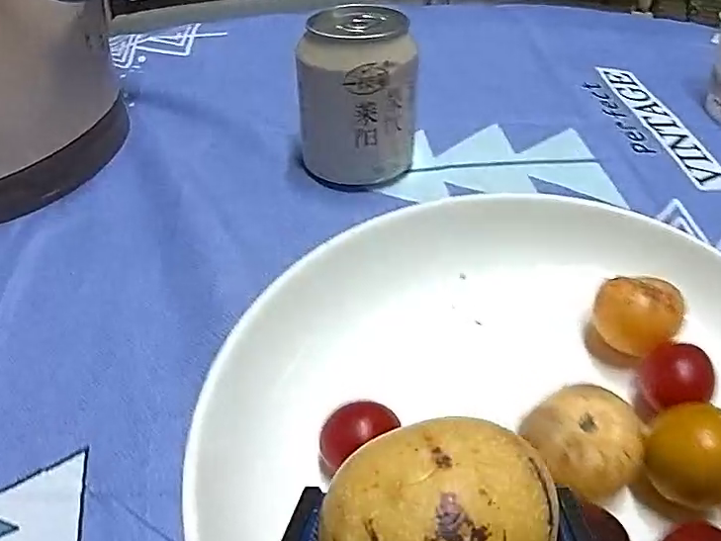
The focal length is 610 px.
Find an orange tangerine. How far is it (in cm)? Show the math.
Position in the image: (637, 315)
Opposite edges: (638, 277), (638, 356)
Size in pixels = 356 - 277 = 79 px
Actual size ~ 3.1 cm
Depth = focal length * actual size / size in pixels = 610 * 3.1 / 79 = 23.9 cm
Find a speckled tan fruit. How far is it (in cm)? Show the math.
Position in the image: (583, 440)
Opposite edges: (554, 392), (625, 487)
Size in pixels = sqrt((625 - 554)**2 + (487 - 392)**2) = 119 px
Actual size ~ 3.9 cm
Depth = focal length * actual size / size in pixels = 610 * 3.9 / 119 = 20.0 cm
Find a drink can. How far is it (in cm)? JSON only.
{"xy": [358, 97], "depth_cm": 28.2}
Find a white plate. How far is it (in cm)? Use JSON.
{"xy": [279, 369], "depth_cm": 21.6}
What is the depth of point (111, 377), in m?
0.233
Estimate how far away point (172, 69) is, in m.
0.412
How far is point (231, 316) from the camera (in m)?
0.259
